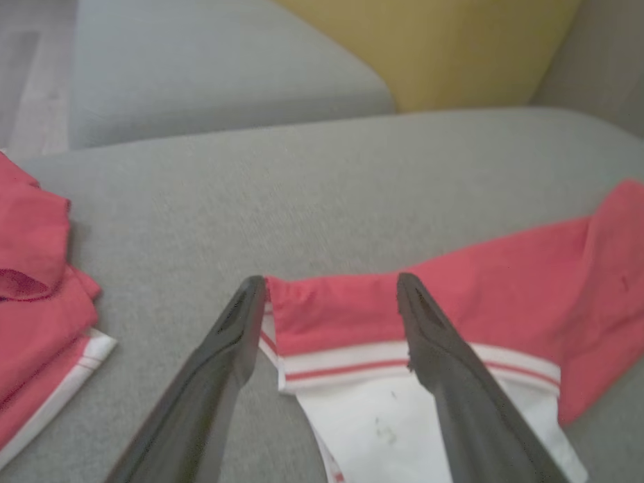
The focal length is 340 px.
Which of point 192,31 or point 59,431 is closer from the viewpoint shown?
point 59,431

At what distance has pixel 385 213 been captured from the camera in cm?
29.4

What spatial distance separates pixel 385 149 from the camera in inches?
14.96

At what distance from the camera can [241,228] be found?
0.870 feet

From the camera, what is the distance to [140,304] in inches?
8.31

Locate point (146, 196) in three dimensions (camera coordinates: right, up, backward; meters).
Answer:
(-0.147, 0.037, -0.287)

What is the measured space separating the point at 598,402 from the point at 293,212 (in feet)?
0.822

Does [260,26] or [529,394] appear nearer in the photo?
[529,394]

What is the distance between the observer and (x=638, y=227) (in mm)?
307

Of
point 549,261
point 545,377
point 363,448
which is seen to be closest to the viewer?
point 363,448

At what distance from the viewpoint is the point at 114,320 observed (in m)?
0.202

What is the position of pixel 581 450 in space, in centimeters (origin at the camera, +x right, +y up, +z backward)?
(15.1, -12.2, -18.3)

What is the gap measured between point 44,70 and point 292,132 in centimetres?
157.7

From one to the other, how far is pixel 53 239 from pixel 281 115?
0.419 metres

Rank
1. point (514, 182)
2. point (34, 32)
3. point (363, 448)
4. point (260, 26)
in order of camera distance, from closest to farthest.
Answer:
point (363, 448)
point (514, 182)
point (260, 26)
point (34, 32)

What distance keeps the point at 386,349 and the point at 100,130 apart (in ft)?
1.660

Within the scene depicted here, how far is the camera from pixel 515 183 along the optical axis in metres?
0.353

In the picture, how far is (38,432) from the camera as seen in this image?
0.515 feet

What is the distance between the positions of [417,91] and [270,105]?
1.012 ft

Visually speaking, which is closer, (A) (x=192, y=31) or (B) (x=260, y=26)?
(A) (x=192, y=31)

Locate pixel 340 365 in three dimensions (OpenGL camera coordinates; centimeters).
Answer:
(1.0, -6.7, -18.1)

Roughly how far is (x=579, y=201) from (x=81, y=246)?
45.4cm

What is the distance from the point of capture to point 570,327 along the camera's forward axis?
20.5cm
